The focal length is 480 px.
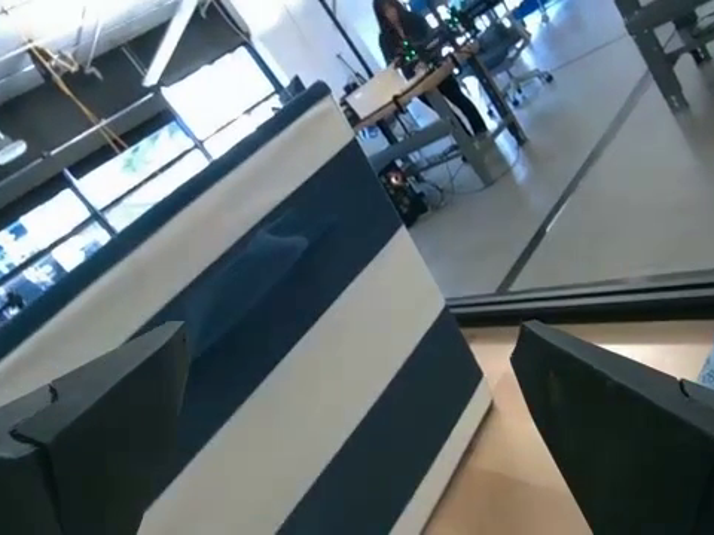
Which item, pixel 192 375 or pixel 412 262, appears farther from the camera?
pixel 412 262

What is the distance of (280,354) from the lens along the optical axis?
0.839ft

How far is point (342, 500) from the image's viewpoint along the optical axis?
0.275m

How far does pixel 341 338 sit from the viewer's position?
28.1 centimetres

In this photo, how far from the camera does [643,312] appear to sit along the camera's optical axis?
1.157 ft

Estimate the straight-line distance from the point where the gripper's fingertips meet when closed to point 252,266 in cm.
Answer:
14.8

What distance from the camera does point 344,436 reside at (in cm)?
27.8

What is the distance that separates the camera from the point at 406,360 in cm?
31.1

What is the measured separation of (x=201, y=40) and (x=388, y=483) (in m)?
5.164

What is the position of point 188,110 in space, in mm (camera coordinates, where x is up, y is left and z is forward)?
(1515, 1634, 4555)

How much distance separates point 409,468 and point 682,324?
197 millimetres

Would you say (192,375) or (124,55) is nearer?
(192,375)

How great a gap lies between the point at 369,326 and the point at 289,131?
12.2cm

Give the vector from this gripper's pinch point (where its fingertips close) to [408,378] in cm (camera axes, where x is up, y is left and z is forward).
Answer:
(-5.2, -3.0, 20.2)

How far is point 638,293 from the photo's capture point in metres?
0.354

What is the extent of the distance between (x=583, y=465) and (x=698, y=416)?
2.6cm

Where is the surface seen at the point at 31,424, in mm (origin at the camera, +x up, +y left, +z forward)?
(-20, 42, 58)

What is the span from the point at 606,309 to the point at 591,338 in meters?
0.024

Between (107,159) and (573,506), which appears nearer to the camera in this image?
(573,506)

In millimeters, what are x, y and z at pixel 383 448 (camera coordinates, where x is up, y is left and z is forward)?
(-109, -15, 295)

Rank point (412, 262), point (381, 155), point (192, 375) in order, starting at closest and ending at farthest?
point (192, 375), point (412, 262), point (381, 155)

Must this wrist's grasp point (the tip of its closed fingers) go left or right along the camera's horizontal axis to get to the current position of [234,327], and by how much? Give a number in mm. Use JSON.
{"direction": "left", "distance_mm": 64}

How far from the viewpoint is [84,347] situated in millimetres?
198

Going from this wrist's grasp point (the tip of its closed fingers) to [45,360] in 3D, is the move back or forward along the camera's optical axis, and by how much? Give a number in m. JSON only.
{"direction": "forward", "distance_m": 0.079}

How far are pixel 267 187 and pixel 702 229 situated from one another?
1.894 metres

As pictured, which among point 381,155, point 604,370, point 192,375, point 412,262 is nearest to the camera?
point 604,370

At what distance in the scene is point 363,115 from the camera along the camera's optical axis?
2.973 metres
